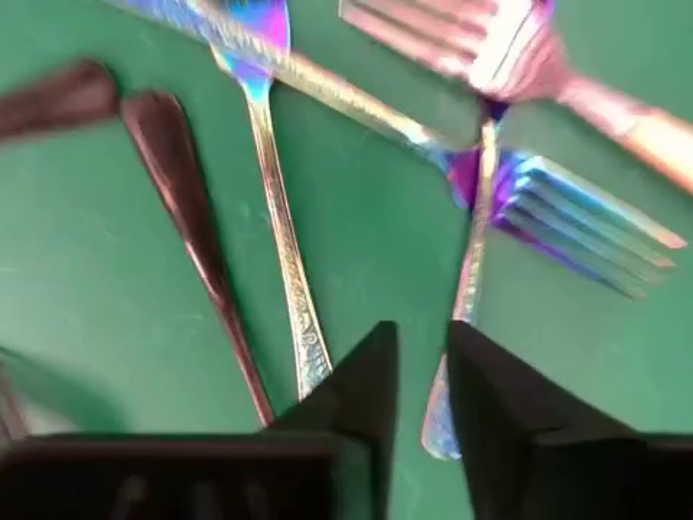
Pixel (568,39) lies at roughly fourteen centimetres from the camera.
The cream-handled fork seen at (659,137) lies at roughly fourteen centimetres from the camera.
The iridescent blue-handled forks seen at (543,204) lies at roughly sixteen centimetres from the camera.
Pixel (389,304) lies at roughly seventeen centimetres from the camera.
